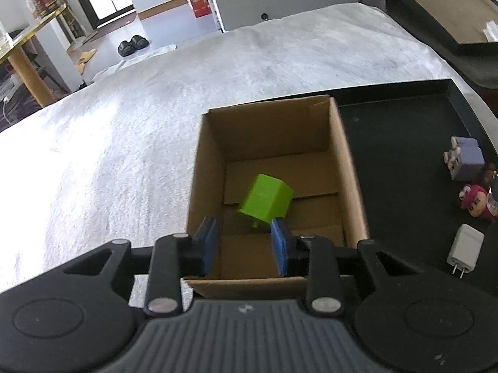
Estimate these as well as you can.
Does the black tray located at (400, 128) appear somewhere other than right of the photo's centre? No.
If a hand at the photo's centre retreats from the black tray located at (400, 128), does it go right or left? Left.
